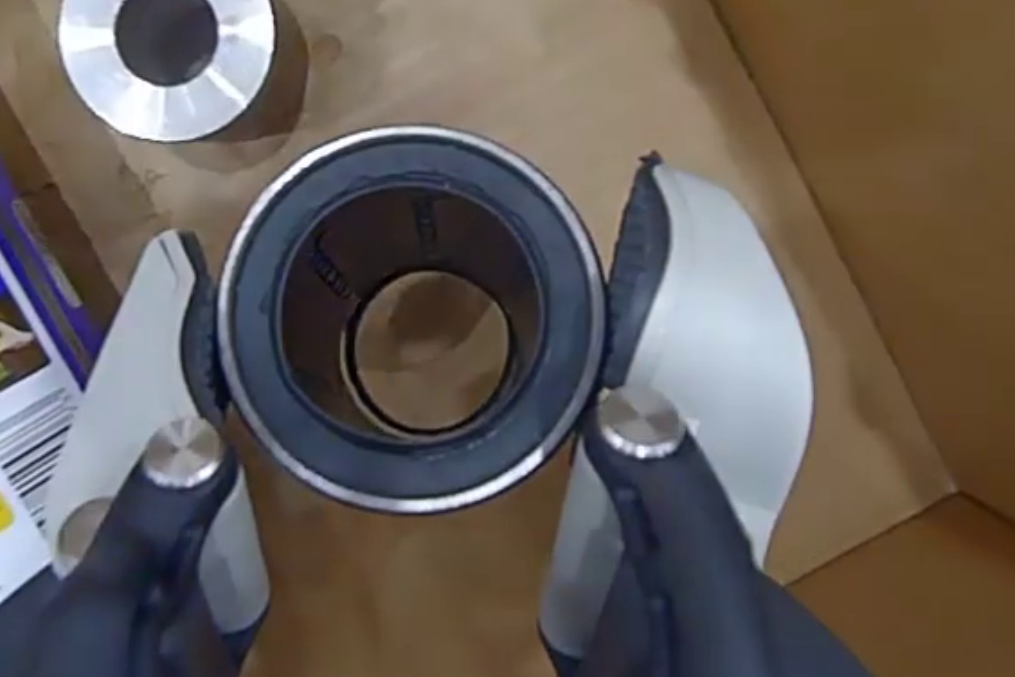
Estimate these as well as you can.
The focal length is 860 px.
What's the minimum gripper opening that fits around the bearing? In cm, please.
4.9
Find the distance between the metal bush seen at (166,31) and the bearing seen at (310,276). In cm, please.
6.4
Which is closer to the camera if you compare the bearing and the metal bush?
bearing
